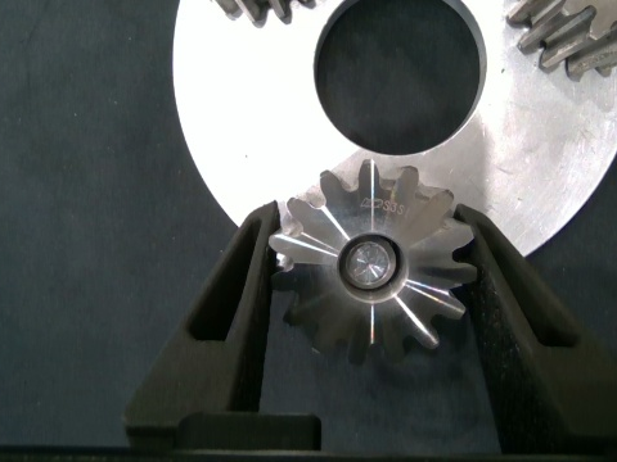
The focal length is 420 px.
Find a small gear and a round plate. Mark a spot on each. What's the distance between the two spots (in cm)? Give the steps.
Small gear: at (372, 273), depth ~ 10.0 cm
Round plate: at (523, 161), depth ~ 12.7 cm
Gap across the image ~ 5.8 cm
Depth gap = 12.7 - 10.0 = 2.7 cm
Straight-line distance = sqrt(gap across the image**2 + depth gap**2) = sqrt(5.8**2 + 2.7**2) = 6.4 cm
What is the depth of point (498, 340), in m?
0.09
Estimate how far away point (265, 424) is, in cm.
6.1
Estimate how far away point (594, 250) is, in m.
0.14
